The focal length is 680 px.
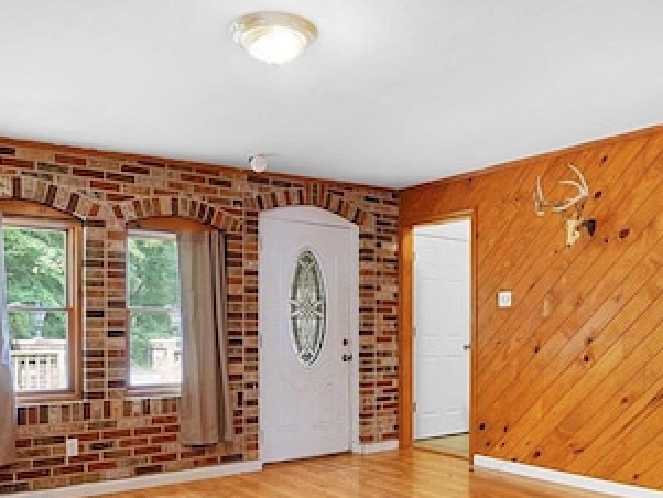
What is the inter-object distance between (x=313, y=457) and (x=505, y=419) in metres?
1.71

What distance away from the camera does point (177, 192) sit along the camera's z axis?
17.4 ft

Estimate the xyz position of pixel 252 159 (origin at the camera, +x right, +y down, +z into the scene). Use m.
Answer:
(-0.56, -0.62, 5.08)

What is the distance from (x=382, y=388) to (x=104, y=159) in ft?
9.97

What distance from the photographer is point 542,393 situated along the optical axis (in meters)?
4.86

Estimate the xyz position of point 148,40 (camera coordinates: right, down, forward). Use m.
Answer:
(-0.77, -0.87, 3.09)

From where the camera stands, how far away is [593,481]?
14.5ft

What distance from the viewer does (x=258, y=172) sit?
5.62 meters

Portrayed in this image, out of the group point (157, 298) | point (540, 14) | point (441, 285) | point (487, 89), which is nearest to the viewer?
point (540, 14)

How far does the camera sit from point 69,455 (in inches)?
184

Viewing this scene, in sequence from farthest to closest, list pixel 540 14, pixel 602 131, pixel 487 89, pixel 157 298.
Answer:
1. pixel 157 298
2. pixel 602 131
3. pixel 487 89
4. pixel 540 14

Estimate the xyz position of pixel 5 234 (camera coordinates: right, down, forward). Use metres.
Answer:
(-2.15, -0.07, 4.72)

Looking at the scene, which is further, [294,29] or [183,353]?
[183,353]

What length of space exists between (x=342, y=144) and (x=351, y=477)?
247cm

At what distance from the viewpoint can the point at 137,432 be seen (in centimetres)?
495

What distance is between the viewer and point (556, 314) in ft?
15.8

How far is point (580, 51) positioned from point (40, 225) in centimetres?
362

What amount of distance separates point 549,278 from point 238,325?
243cm

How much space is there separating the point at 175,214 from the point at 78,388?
4.73 ft

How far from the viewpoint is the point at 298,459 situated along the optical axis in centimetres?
568

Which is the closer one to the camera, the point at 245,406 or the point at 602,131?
the point at 602,131

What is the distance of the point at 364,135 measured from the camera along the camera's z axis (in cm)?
455

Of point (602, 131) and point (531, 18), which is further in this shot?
point (602, 131)
